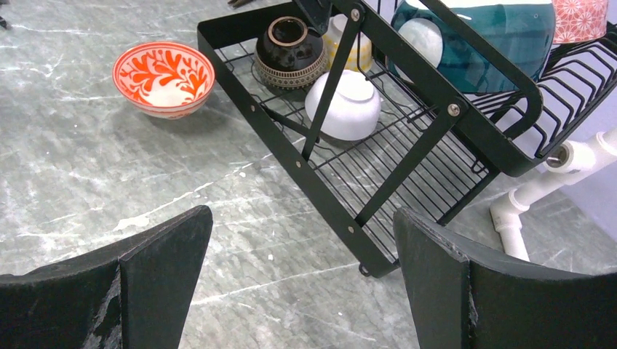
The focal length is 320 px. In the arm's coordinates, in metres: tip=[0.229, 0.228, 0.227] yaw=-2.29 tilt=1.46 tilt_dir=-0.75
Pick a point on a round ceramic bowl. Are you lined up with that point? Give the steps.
Round ceramic bowl: at (164, 72)
Spot straight below the gripper: (259, 305)
Offset right in the picture ≈ -0.160 m
Offset up in the picture ≈ 0.283 m
Picture right, in the arm's axes = (cos(yaw), sin(yaw)) = (cos(-2.29), sin(-2.29)) = (-0.659, -0.752)
Picture up, in the arm's axes = (-sin(yaw), cos(yaw)) = (0.752, -0.659)
Move = offset right * picture right + offset up * picture up = -0.160 * (-0.659, -0.752) + 0.283 * (0.752, -0.659) = (0.318, -0.066) m
New position = tip + move = (0.229, 0.228) + (0.318, -0.066) = (0.547, 0.162) m
Distance to move = sqrt(0.318^2 + (-0.066)^2) = 0.325 m
Lined up (within 0.02 m)? 0.325 >= 0.02, so no
